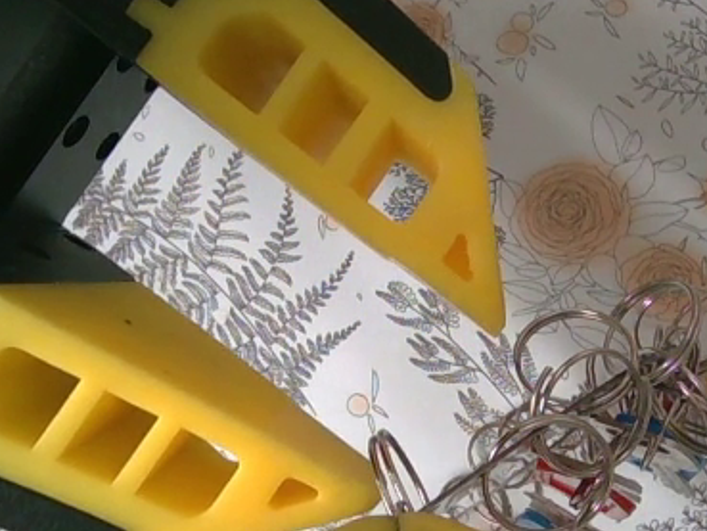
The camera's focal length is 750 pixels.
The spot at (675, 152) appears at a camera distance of 10 inches.
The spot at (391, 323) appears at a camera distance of 11 inches.
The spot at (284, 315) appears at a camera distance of 11 inches.
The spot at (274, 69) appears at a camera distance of 4 inches.
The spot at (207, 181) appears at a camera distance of 13 inches.
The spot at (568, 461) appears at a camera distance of 9 inches.
